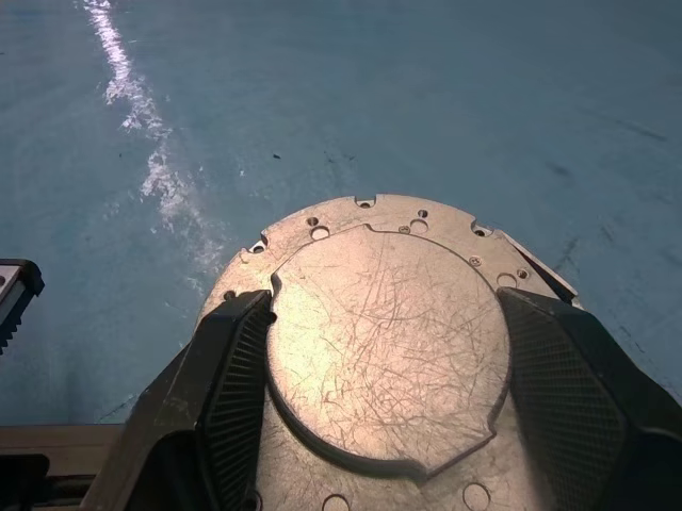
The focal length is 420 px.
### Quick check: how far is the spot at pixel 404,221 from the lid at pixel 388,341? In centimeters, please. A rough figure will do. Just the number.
4

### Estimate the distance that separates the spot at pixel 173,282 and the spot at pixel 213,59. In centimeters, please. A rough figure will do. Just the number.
20

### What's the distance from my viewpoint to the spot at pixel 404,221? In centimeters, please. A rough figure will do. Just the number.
12

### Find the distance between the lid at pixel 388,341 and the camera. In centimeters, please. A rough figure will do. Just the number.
9

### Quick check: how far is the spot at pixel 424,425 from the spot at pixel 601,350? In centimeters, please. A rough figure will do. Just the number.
3

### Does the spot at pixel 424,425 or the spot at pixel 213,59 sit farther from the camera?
spot at pixel 213,59

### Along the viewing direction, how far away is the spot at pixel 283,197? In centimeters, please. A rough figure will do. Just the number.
21

